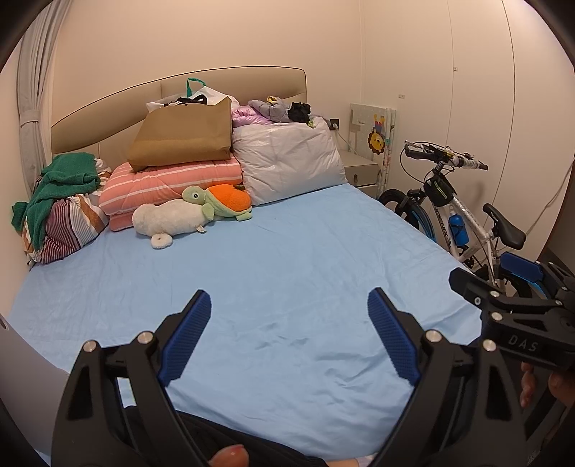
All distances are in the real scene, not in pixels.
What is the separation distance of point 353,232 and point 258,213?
0.346m

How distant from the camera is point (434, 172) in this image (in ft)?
2.661

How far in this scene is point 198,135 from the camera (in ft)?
2.387

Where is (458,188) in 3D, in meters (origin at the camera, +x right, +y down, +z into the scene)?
(0.974, -0.263, 0.984)

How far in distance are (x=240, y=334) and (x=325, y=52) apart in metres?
1.665

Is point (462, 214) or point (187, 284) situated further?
point (462, 214)

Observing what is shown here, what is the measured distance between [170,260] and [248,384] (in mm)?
426

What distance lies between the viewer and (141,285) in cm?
49.6

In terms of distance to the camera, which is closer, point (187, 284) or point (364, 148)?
point (187, 284)

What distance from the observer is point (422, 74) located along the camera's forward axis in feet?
2.971

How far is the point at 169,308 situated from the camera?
44.3cm

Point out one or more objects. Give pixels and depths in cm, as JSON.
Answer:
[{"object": "pink striped quilt", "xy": [173, 183], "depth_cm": 71.5}, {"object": "white plastic bag", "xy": [214, 97], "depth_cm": 88.4}, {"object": "blue sheet", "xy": [288, 273], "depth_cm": 55.4}, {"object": "brown paper bag", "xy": [183, 138], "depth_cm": 70.8}]

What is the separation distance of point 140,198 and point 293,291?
639mm

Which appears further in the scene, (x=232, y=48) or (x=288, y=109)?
(x=232, y=48)

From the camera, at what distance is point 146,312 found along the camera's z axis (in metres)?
0.425

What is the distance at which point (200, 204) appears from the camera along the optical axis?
2.361 feet

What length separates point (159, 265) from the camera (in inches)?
22.24

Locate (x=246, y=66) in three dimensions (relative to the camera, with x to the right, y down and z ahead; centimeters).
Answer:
(-25.3, -98.1, 101.5)
